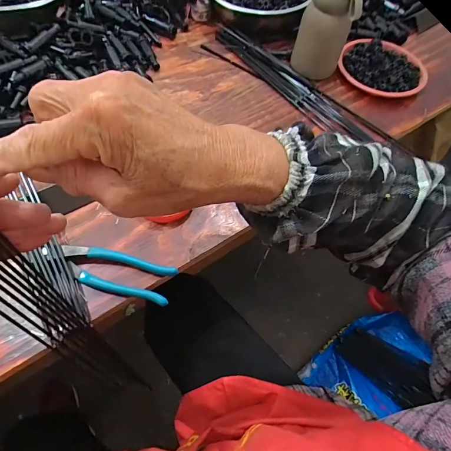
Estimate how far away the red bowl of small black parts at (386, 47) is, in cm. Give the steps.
Edge pixels: (341, 51), (426, 85)
Real size ≈ 17.2 cm
Apparent size = √((426 − 341)² + (85 − 51)²) = 92 px
Focal length ≈ 330 px
Distance from the camera = focal length × real size ÷ apparent size = 330 × 17.2 ÷ 92 = 61.7 cm
